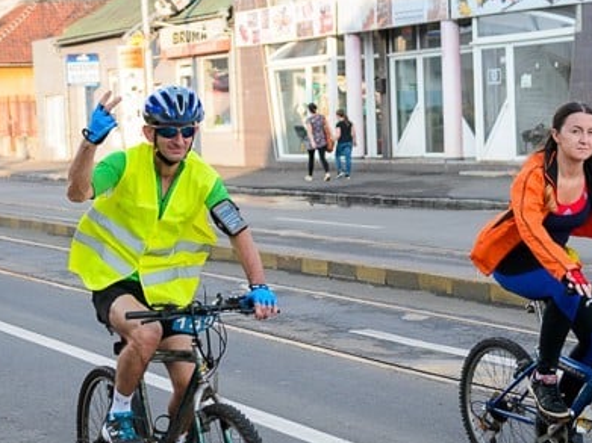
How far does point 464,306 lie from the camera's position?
12502mm

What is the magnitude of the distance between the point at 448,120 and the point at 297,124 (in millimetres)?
7078

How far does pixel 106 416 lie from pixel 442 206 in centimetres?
1937

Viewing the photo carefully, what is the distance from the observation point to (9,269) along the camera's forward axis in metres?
16.4

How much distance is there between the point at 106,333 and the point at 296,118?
28.4 meters

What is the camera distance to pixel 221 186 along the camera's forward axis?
565 cm

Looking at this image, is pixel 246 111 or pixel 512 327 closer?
pixel 512 327

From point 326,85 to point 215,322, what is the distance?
32.5 meters

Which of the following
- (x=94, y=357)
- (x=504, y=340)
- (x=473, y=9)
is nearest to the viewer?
(x=504, y=340)

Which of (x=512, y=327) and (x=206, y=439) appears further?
(x=512, y=327)

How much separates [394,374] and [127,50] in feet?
109

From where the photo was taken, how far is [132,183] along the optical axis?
5.43 metres

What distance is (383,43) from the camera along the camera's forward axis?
3557 centimetres

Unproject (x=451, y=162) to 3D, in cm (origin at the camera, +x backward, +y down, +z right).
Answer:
(-3249, -130, 344)

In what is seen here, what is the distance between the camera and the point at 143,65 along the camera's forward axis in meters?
38.4

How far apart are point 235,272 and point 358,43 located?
2087cm

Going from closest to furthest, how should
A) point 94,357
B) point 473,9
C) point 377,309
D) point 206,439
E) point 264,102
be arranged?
point 206,439, point 94,357, point 377,309, point 473,9, point 264,102

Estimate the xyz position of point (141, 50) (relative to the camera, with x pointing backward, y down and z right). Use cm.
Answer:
(-3861, -445, -402)

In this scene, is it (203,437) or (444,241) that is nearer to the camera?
(203,437)

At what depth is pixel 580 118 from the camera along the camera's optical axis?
597 cm

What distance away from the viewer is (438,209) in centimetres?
2463

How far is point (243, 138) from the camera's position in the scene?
136 ft

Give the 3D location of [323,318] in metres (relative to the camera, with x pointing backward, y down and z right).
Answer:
(-11.83, 0.78, 0.22)
